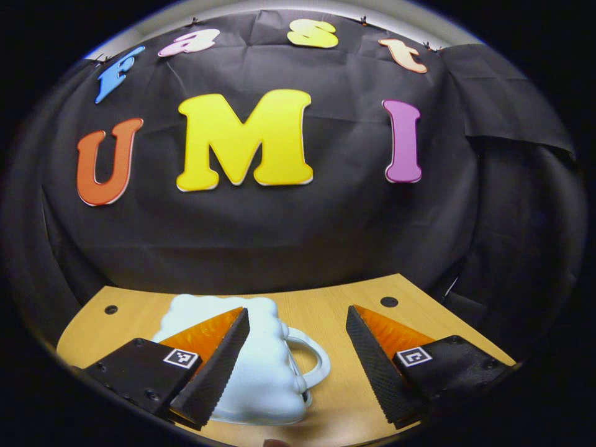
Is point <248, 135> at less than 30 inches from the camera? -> yes
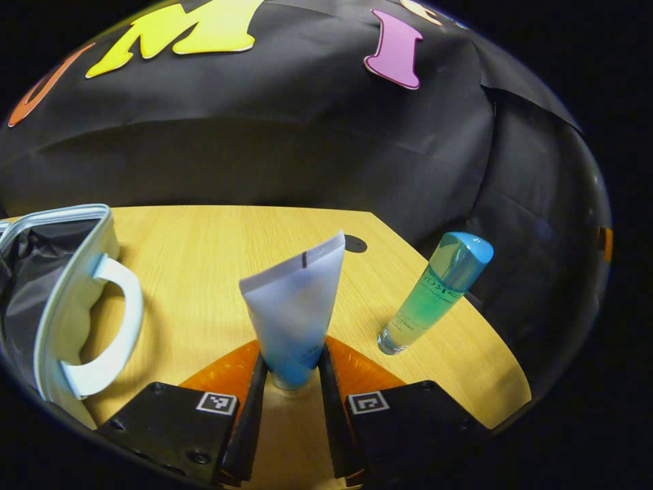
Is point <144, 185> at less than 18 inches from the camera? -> yes
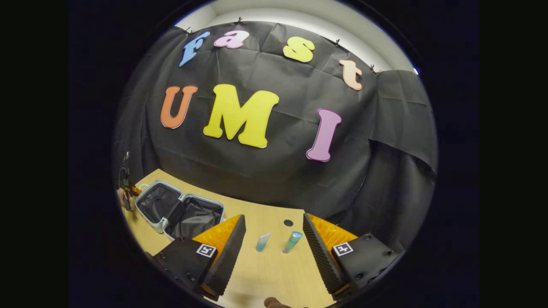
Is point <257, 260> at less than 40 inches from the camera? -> yes
